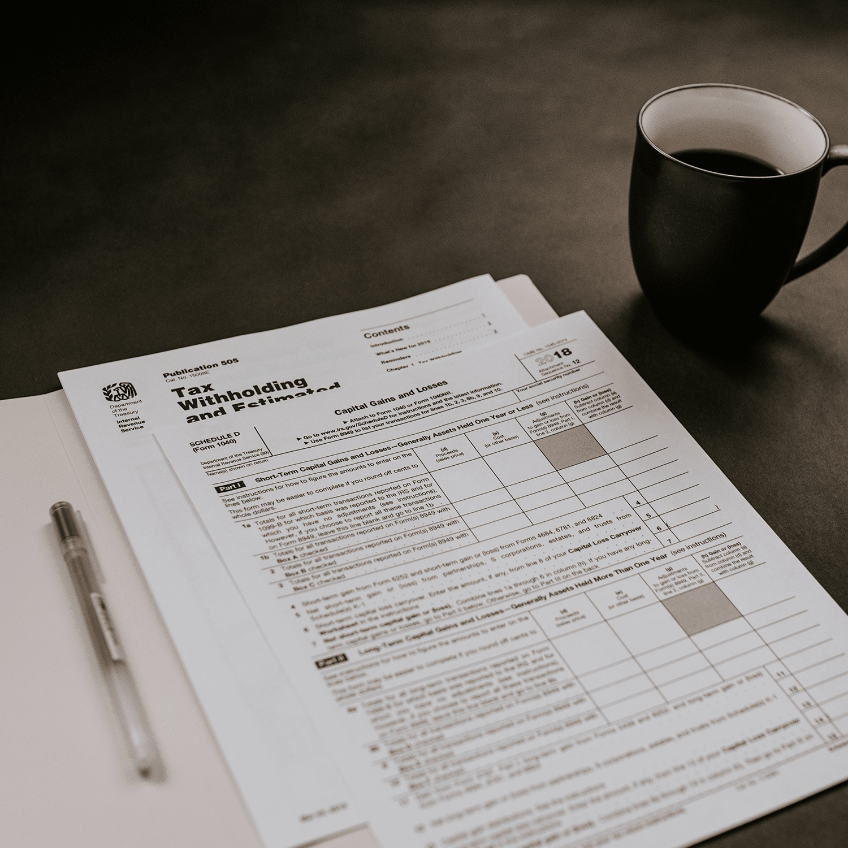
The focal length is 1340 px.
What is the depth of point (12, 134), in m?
0.846
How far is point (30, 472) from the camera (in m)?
0.623
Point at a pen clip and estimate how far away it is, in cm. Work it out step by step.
Location: (89, 547)
Edges: (76, 510), (102, 583)
Size in pixels = √((102 − 76)² + (583 − 510)²) = 77 px
Actual size ≈ 3.4 cm
Depth = focal length × actual size / size in pixels = 1340 × 3.4 / 77 = 59.2 cm
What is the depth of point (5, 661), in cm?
55.5
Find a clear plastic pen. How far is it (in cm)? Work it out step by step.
Location: (106, 643)
Edges: (57, 503), (152, 775)
Size in pixels = √((152 − 57)² + (775 − 503)²) = 288 px
Actual size ≈ 11.9 cm
Depth = focal length × actual size / size in pixels = 1340 × 11.9 / 288 = 55.4 cm
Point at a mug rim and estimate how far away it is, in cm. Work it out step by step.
Location: (746, 89)
Edges: (639, 115), (829, 145)
Size in pixels = √((829 − 639)² + (145 − 115)²) = 192 px
Actual size ≈ 9.2 cm
Depth = focal length × actual size / size in pixels = 1340 × 9.2 / 192 = 64.2 cm
